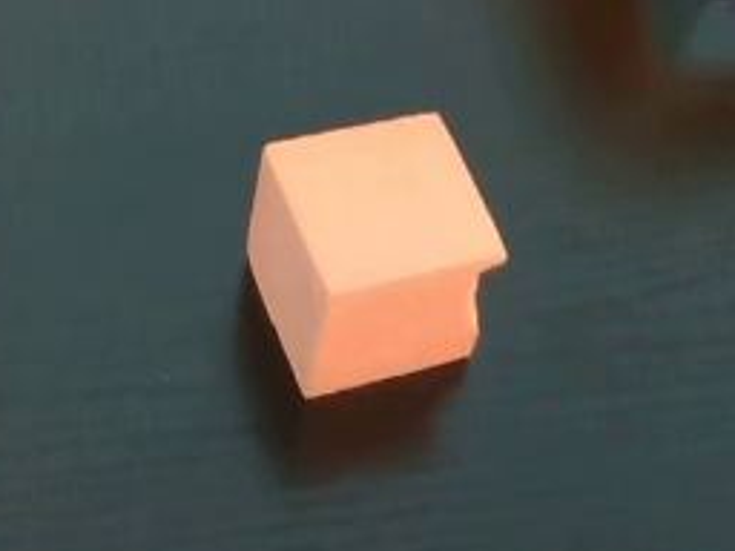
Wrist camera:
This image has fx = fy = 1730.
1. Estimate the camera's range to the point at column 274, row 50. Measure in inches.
Roughly 15.7 inches
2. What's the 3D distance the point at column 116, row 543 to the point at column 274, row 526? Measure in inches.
Roughly 1.1 inches
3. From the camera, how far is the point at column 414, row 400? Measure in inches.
Roughly 13.7 inches
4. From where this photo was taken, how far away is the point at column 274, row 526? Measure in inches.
Roughly 12.9 inches
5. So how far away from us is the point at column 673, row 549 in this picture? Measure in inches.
Roughly 13.2 inches
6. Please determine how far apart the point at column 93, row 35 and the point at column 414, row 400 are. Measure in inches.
Roughly 4.5 inches
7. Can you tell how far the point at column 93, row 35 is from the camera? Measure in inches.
Roughly 15.5 inches
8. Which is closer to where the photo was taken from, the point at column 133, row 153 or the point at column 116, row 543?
The point at column 116, row 543
